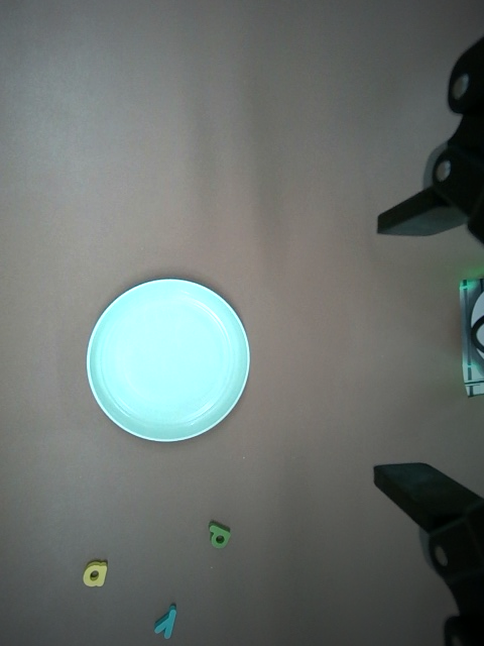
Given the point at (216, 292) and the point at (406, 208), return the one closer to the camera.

the point at (406, 208)

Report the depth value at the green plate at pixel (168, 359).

approximately 49.8 cm

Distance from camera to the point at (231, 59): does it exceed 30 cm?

yes

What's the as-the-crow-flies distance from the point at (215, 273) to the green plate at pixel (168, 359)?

approximately 12.9 cm

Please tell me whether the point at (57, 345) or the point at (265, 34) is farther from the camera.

the point at (265, 34)

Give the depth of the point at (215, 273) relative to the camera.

approximately 52.3 cm

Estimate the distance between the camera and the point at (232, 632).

approximately 52.1 cm

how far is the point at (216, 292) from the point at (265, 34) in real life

approximately 37.9 cm

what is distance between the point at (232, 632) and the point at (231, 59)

approximately 78.3 cm

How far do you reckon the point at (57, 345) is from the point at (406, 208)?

approximately 44.0 cm

